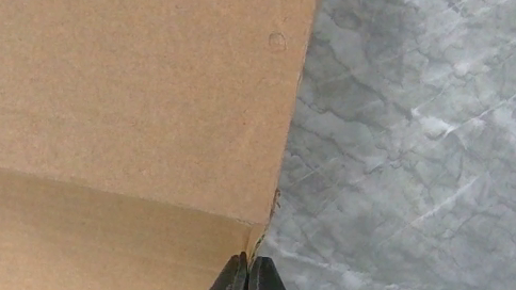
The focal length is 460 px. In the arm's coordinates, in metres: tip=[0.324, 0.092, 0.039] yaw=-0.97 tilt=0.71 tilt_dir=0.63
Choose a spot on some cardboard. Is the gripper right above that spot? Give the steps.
Cardboard: at (53, 95)
Where the gripper would land: (257, 249)
Offset right in the image ≈ -0.046 m
Offset up in the image ≈ 0.052 m
Image right, in the arm's axes = (cos(yaw), sin(yaw)) = (cos(-0.97), sin(-0.97)) = (0.565, -0.825)
Image up, in the arm's axes = (-sin(yaw), cos(yaw)) = (0.825, 0.565)
Move = offset right × image right + offset up × image up = -0.046 × (0.565, -0.825) + 0.052 × (0.825, 0.565) = (0.017, 0.067) m
Target = tip + move = (0.324, 0.092) + (0.017, 0.067) = (0.341, 0.159) m
Distance to move = √(0.017² + 0.067²) = 0.069 m
Lined up (within 0.02 m)? 0.069 ≥ 0.02, so no
